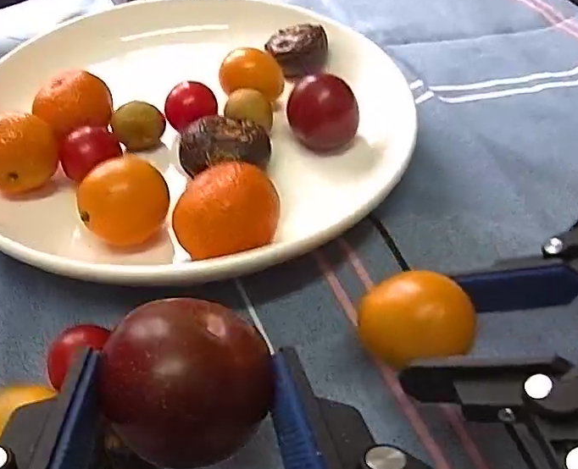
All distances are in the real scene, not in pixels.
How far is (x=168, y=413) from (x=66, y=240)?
0.148 m

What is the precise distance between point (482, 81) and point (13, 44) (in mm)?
381

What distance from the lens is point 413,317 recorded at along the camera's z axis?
0.534ft

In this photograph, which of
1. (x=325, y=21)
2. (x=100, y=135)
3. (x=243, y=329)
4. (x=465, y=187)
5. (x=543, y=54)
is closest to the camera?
(x=243, y=329)

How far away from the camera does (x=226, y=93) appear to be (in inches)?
11.42

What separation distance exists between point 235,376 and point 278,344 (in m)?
0.099

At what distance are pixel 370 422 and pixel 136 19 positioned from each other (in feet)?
1.004

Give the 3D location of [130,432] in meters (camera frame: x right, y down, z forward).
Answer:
(-0.033, 0.043, 0.103)

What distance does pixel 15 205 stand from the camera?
233mm

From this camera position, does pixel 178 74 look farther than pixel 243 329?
Yes

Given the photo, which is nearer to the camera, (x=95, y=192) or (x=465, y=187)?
(x=95, y=192)

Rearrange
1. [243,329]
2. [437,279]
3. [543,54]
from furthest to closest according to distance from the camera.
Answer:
[543,54], [437,279], [243,329]

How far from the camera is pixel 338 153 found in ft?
0.898

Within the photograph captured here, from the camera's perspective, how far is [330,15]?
0.414 meters

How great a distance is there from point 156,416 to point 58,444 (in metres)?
0.025

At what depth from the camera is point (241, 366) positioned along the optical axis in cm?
10.9

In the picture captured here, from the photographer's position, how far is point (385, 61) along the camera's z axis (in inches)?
11.59

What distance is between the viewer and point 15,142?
8.57 inches

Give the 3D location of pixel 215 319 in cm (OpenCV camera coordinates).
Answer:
(-1.6, 1.9, 11.4)

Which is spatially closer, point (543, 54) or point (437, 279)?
point (437, 279)

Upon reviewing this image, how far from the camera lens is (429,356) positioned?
0.160 meters

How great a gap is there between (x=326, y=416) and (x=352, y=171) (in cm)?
17.9

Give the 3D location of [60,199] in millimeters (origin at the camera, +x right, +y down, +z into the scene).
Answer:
(-113, -18, 242)
